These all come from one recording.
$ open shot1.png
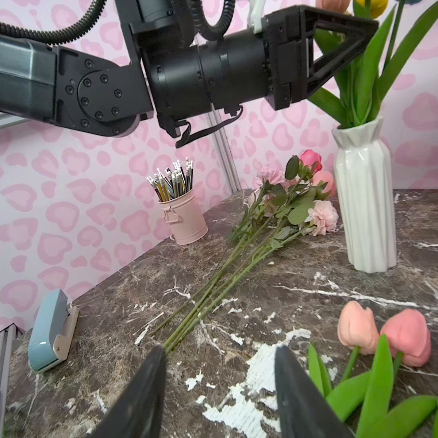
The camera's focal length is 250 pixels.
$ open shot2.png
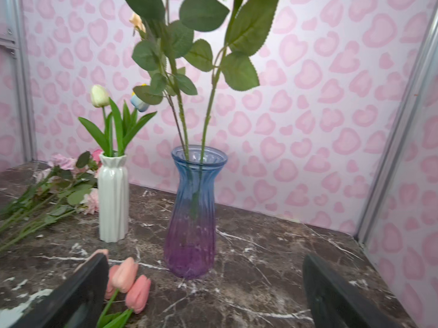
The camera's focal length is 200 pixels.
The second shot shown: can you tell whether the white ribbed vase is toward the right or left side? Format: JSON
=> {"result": "left"}
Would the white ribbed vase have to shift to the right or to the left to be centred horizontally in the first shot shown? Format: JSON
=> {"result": "left"}
